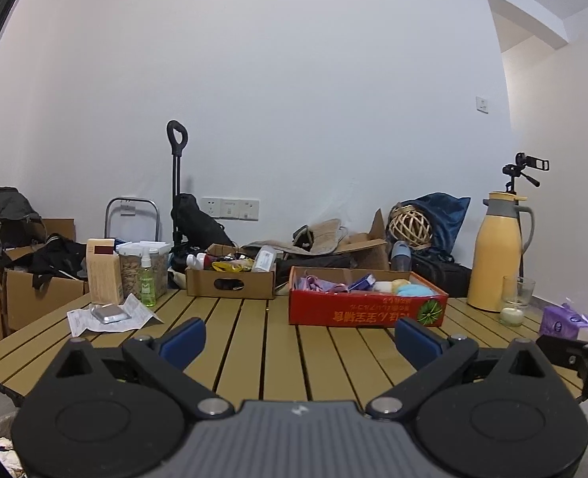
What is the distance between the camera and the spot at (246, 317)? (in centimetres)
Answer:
Somewhere near 58 centimetres.
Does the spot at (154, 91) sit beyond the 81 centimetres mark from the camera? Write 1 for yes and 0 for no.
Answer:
1
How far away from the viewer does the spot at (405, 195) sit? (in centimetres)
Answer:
Its depth is about 130 centimetres.
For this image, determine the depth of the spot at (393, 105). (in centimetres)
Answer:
The spot at (393, 105) sits about 126 centimetres away.
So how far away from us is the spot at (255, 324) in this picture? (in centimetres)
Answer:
Somewhere near 55 centimetres.
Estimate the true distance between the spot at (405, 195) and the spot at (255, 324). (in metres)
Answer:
They're about 1.03 metres apart.
